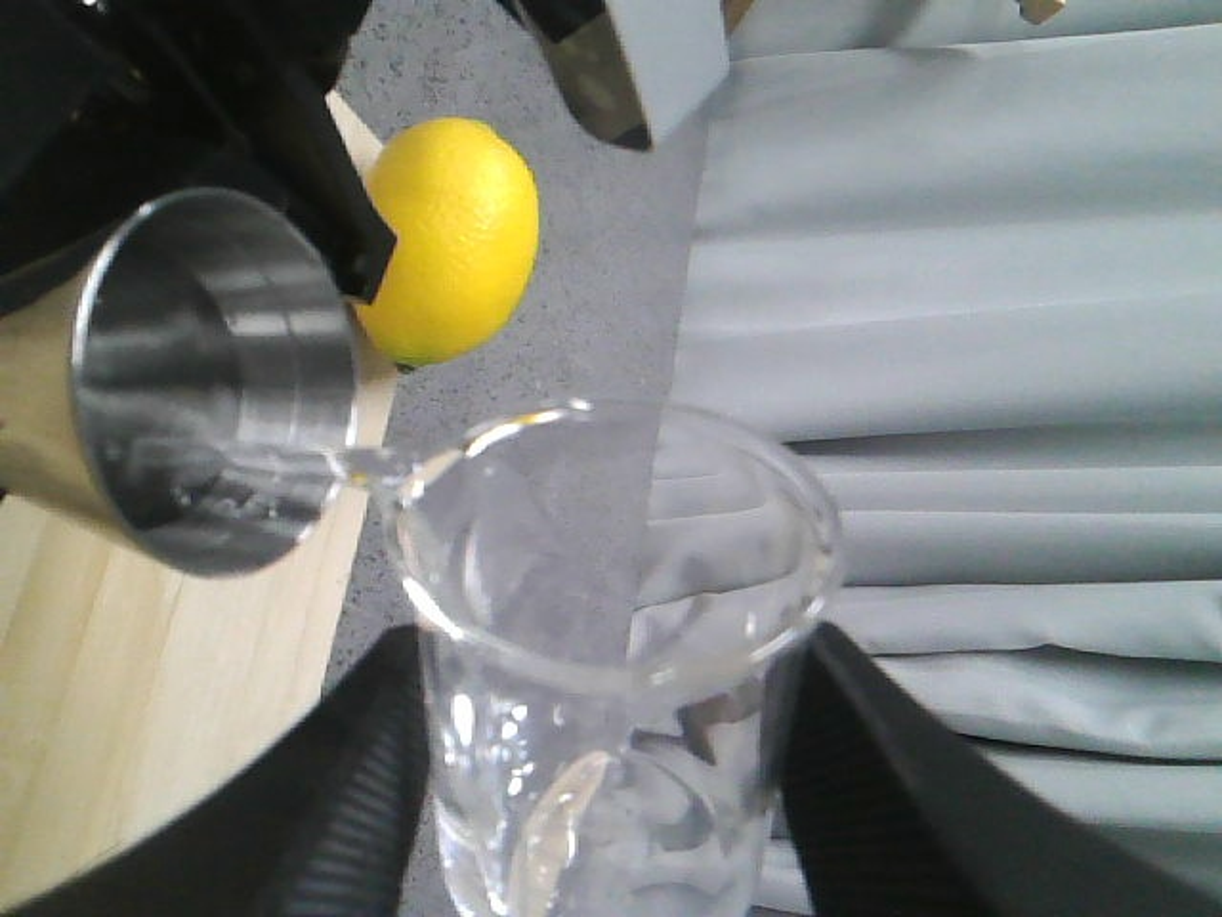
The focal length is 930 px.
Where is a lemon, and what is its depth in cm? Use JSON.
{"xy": [455, 191], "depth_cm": 30.0}
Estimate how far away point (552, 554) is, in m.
0.119
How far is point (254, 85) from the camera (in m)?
0.157
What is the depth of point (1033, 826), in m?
0.074
